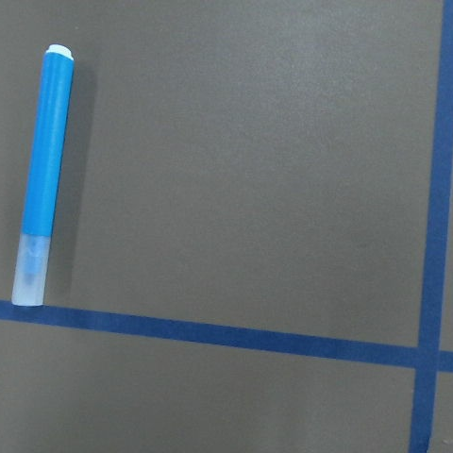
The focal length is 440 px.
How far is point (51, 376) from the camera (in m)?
0.224
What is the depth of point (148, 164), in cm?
22.7
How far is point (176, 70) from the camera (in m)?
0.230
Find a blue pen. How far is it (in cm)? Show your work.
Location: (58, 66)
Opposite edges: (26, 305), (60, 46)
Size in the image = √((60 - 26)² + (305 - 46)²) = 261 px
Actual size ≈ 13.3 cm
Distance from the camera = focal length × actual size / size in the image = 440 × 13.3 / 261 = 22.4 cm
